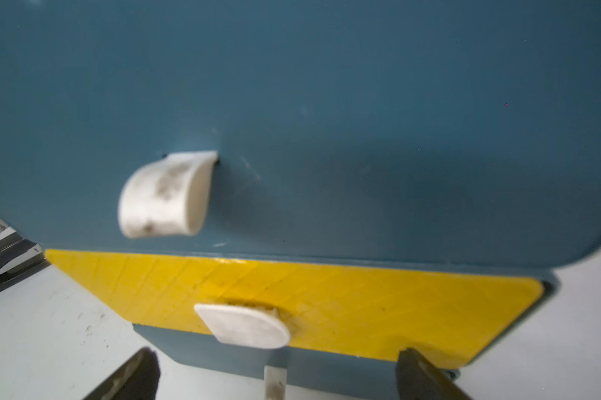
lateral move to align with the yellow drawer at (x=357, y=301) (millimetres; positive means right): 29
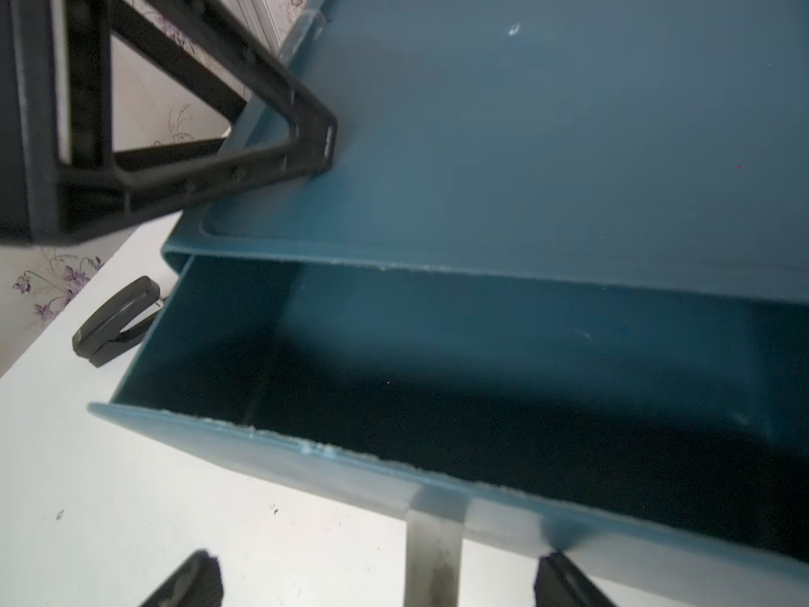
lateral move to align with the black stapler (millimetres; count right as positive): -249
